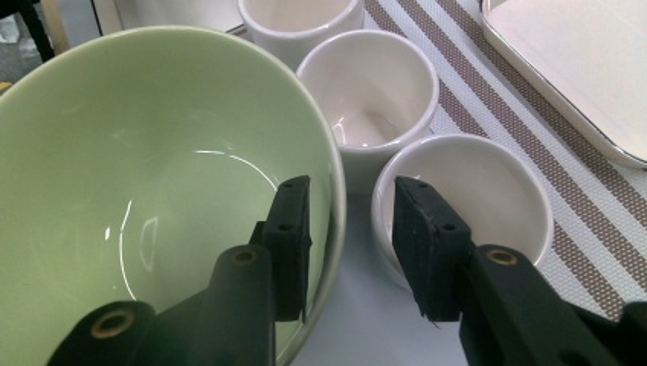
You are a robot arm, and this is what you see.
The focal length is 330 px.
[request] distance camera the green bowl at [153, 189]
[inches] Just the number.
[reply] 6.4
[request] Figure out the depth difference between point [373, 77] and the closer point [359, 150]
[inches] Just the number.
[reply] 1.7
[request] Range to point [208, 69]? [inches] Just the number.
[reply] 5.1
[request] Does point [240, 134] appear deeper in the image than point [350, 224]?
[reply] no
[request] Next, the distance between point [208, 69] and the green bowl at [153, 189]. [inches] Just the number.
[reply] 2.7
